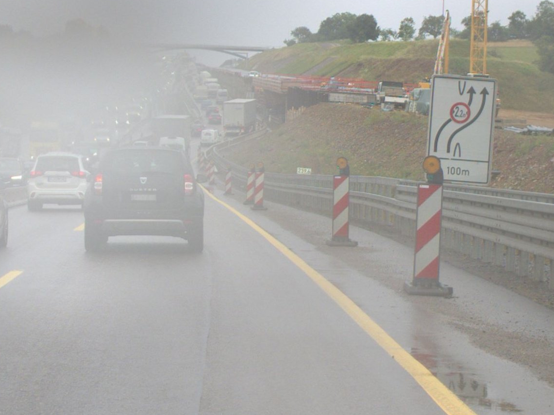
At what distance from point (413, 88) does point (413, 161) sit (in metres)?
0.79

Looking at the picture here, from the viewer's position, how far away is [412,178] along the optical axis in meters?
18.2

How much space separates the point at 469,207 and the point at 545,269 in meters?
3.85

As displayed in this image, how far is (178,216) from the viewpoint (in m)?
24.2

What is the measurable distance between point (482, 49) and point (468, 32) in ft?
0.77

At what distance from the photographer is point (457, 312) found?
712 inches

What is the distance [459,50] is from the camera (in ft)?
59.5

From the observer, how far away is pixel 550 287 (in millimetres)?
19713

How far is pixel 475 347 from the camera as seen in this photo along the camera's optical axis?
708 inches

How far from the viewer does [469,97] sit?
1241 inches

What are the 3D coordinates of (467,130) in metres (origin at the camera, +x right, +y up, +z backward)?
(3.59, 1.44, -31.52)

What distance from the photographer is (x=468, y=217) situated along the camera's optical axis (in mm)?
18069

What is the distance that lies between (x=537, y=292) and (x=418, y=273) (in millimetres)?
1278

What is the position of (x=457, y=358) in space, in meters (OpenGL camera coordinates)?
(1.93, -1.61, -18.07)

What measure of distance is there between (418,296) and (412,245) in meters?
0.56

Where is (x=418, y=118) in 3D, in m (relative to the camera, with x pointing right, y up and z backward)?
(1.53, 0.96, -18.13)

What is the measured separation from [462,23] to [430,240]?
2.37m

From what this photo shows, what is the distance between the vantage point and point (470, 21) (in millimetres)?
17923
